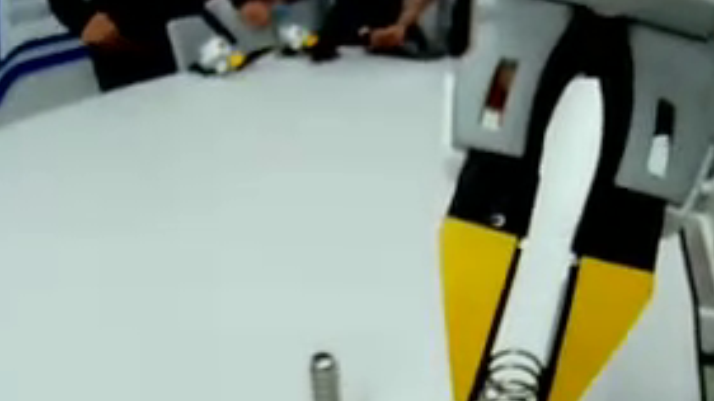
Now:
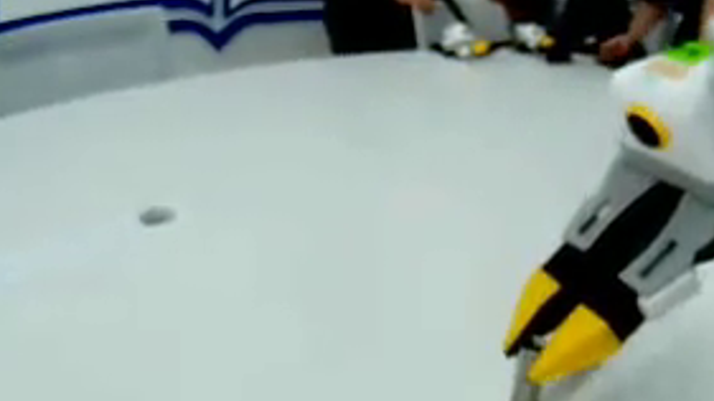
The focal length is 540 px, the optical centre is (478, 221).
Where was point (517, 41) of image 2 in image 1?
[280, 46]
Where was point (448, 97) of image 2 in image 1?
[195, 123]
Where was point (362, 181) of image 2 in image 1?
[86, 249]
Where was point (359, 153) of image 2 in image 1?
[90, 213]
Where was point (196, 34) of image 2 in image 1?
out of view
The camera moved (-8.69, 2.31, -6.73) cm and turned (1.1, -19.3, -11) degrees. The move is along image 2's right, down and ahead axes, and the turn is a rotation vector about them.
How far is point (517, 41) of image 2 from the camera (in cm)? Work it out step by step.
Match in image 1: (280, 46)
Lens distortion: too large to triangulate
Depth ≈ 166.7 cm
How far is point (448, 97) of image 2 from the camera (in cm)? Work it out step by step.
Match in image 1: (195, 123)
Lens distortion: too large to triangulate
Depth ≈ 96.9 cm
